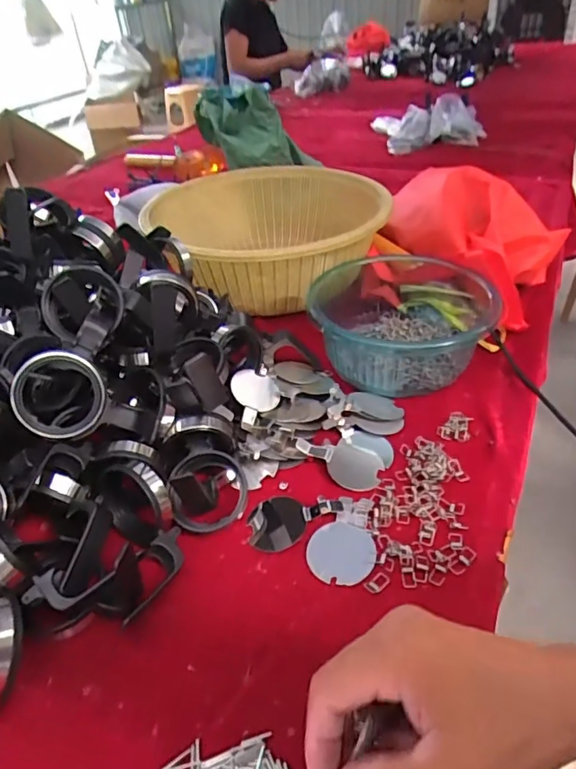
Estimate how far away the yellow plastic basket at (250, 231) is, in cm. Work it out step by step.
Edges: (139, 219), (388, 219)
Actual span: about 38.4 cm
Span in the image = 388 - 139 = 249 px
Focal length: about 520 px
Depth = focal length * actual span / span in the image = 520 * 38.4 / 249 = 80.2 cm
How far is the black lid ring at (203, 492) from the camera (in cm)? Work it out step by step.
Edges: (207, 450), (207, 534)
Actual span: about 7.5 cm
Span in the image = 534 - 450 = 84 px
Depth = focal length * actual span / span in the image = 520 * 7.5 / 84 = 46.4 cm
